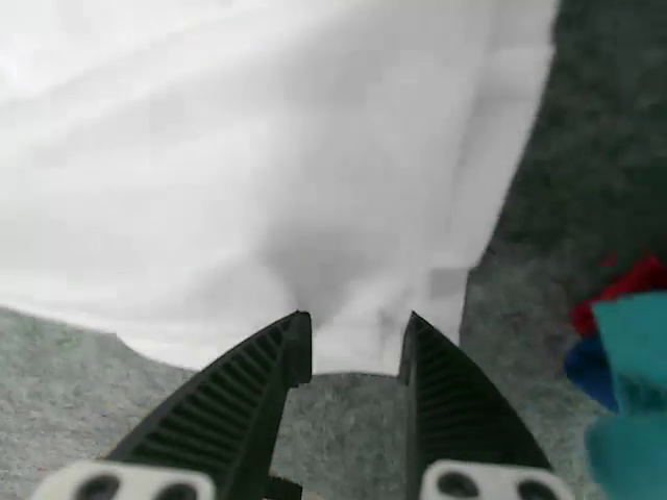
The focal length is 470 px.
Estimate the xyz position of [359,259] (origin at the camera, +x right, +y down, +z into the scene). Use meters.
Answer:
(0.004, 0.003, 0.125)

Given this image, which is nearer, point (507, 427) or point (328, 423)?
point (507, 427)

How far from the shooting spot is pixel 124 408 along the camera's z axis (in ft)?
0.611

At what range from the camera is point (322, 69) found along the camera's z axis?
9.4 centimetres

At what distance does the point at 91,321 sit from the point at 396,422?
0.362 feet

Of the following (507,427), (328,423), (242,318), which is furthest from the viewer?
(328,423)

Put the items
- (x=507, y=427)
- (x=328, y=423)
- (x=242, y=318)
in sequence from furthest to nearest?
(x=328, y=423) > (x=242, y=318) > (x=507, y=427)

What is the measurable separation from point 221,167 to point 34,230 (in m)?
0.060

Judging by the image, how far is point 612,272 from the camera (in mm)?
121

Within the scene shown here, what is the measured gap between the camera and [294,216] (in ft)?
0.385

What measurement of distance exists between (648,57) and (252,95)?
77 mm

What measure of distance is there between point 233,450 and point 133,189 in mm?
69

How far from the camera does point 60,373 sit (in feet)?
0.570

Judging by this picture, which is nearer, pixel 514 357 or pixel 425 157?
pixel 425 157

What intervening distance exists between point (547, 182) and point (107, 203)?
108 mm

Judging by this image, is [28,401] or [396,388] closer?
[396,388]

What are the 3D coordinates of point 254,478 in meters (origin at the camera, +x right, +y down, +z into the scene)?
(-0.017, 0.043, 0.089)

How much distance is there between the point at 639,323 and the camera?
91mm

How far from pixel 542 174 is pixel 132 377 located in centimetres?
15.1

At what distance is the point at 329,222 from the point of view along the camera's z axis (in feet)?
0.386

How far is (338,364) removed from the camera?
0.497 ft

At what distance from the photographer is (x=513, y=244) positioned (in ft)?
0.386

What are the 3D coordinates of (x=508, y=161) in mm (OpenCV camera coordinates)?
(36, -19, 103)
